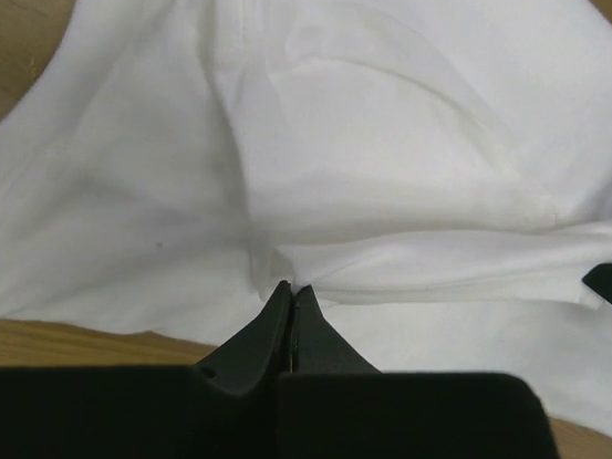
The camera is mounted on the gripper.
Work out how much farther the point at (431, 232) lies from the camera than the point at (74, 217) does. Answer: about 0.037 m
Roughly how far is the point at (448, 194) from the point at (101, 157) in the actual scene? Answer: about 0.140 m
Which one is less deep in the scene, the point at (448, 194) or the point at (611, 437)? Answer: the point at (448, 194)
